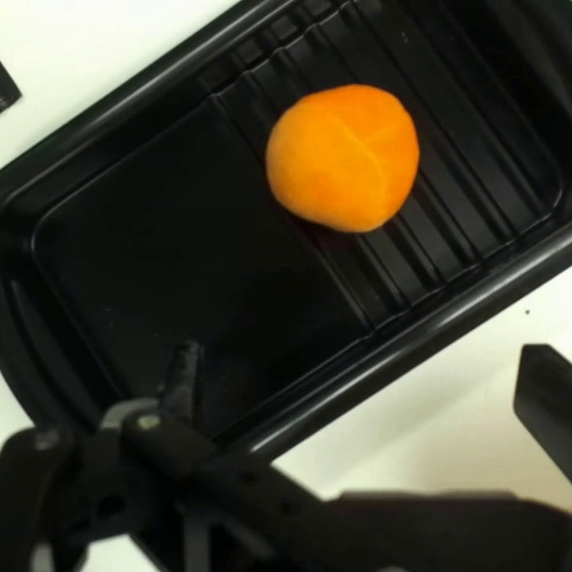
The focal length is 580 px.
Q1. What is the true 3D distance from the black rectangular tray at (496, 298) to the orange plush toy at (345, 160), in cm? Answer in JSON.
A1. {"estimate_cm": 7.8}

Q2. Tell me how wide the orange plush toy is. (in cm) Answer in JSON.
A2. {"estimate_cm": 5.6}

